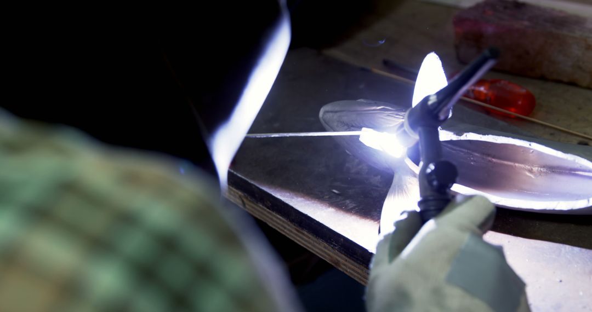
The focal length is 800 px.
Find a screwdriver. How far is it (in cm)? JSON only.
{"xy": [489, 92], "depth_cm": 98.4}
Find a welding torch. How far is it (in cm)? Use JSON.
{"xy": [430, 135], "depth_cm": 68.9}
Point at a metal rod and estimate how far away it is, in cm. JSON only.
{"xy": [304, 134], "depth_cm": 92.2}
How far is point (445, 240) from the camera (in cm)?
61.9
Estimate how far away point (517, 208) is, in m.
0.780
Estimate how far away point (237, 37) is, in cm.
69.7
